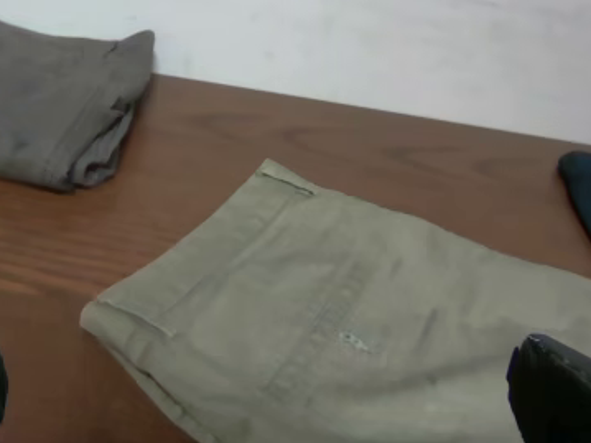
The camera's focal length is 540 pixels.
Q: Is the khaki shorts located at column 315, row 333 to your left, gripper-wise?
A: No.
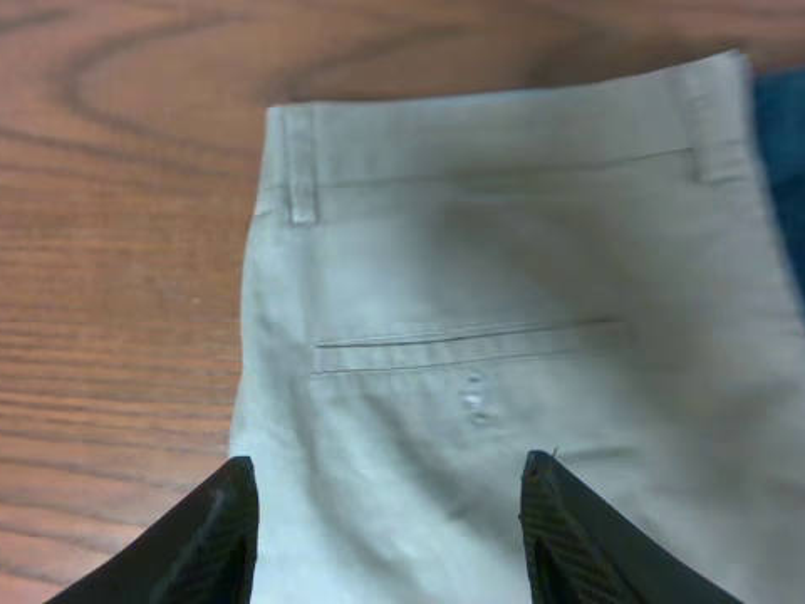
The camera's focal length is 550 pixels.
Q: Is the khaki shorts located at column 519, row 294 to your left, gripper-wise?
A: No.
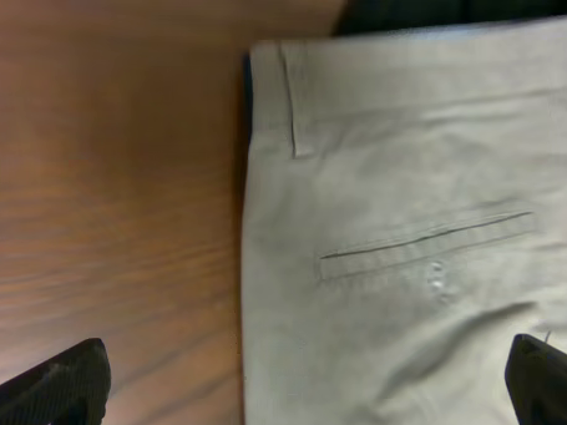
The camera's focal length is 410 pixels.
Q: Is the khaki shorts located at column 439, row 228 to your left, gripper-wise?
A: No.
